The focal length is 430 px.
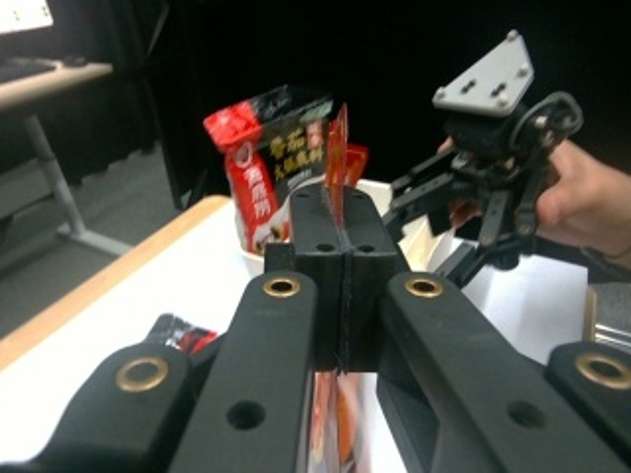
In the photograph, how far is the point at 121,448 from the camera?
0.046 meters

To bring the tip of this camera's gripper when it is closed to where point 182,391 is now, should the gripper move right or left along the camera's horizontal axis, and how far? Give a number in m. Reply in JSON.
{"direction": "left", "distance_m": 0.018}

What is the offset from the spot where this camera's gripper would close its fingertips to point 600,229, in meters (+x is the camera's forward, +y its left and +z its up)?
(0.201, -0.201, 0.000)

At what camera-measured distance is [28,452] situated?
357 millimetres

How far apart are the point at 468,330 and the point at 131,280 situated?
21.56 inches

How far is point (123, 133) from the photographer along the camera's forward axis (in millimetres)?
2503

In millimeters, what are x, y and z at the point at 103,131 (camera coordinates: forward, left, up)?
(2392, 1212, 603)

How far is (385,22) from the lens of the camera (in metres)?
0.970

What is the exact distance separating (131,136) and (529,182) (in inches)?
105.11

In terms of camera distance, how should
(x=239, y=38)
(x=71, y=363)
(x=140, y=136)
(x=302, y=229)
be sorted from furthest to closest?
(x=140, y=136), (x=239, y=38), (x=71, y=363), (x=302, y=229)

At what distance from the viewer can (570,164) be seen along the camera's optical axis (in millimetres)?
288

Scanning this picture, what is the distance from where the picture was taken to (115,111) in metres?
2.425

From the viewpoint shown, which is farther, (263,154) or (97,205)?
(97,205)

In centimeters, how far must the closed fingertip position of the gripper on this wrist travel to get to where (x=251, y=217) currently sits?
37.3

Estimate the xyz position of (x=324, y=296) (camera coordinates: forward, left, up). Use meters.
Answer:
(0.091, -0.002, -0.013)

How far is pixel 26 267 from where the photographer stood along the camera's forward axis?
1719 millimetres

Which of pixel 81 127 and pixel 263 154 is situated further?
pixel 81 127

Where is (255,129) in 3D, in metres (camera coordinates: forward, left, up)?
(0.431, 0.061, 0.109)

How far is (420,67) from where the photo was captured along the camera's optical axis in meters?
0.959

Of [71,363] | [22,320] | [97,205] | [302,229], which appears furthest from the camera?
[97,205]

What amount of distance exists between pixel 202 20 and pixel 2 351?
1.196 m

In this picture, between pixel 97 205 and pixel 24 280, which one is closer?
pixel 24 280

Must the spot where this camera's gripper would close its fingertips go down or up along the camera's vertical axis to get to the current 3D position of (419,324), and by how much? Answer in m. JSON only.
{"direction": "down", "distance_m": 0.019}

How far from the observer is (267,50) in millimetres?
1229

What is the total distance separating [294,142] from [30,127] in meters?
1.560

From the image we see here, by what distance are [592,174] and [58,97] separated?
1312 millimetres

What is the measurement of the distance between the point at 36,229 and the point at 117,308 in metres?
1.833
